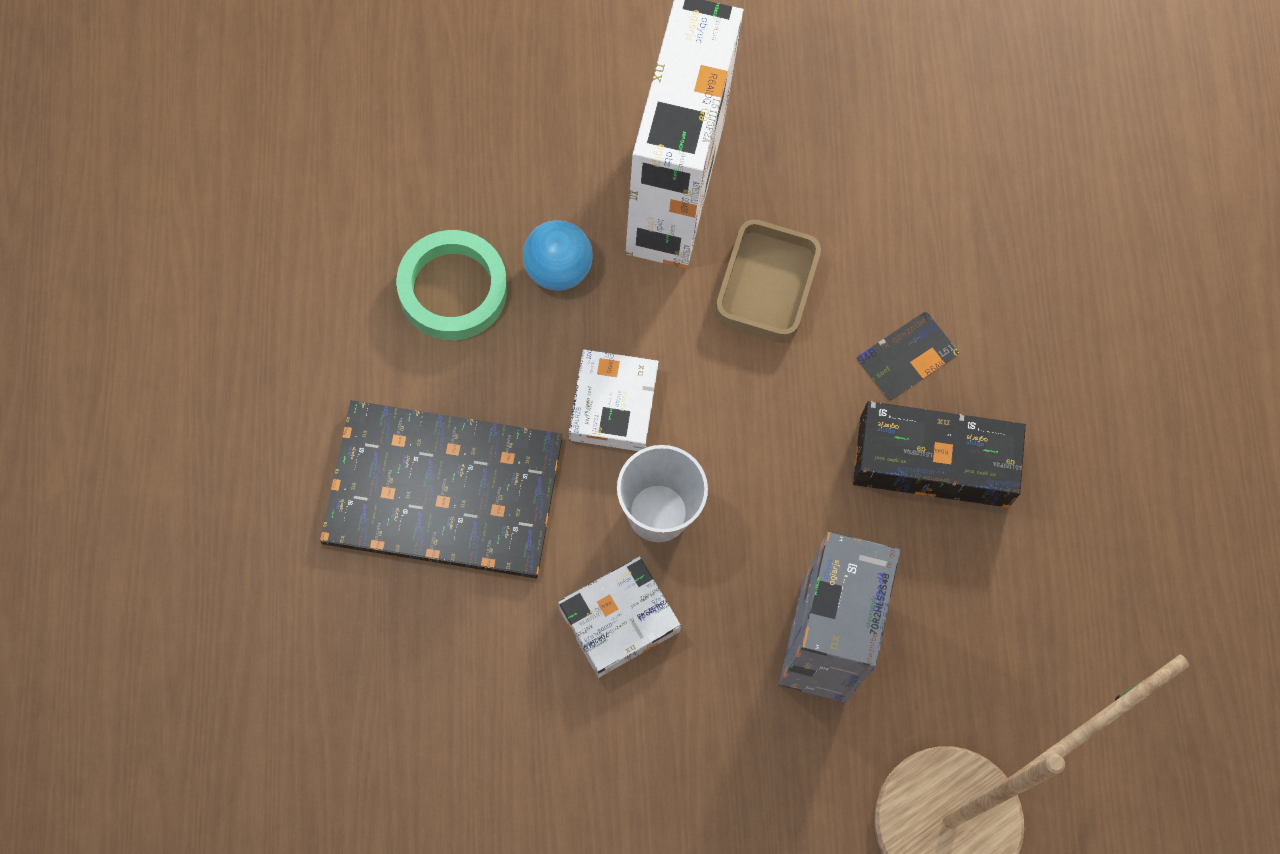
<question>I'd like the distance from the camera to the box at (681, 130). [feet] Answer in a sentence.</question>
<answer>The distance between the lens and the box at (681, 130) is 5.2 ft.</answer>
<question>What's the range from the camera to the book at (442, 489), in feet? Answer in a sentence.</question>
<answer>The scene depth at the book at (442, 489) is 5.6 ft.</answer>
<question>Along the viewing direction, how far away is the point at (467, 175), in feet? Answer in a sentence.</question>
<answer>The point at (467, 175) is at a depth of 6.0 ft.</answer>
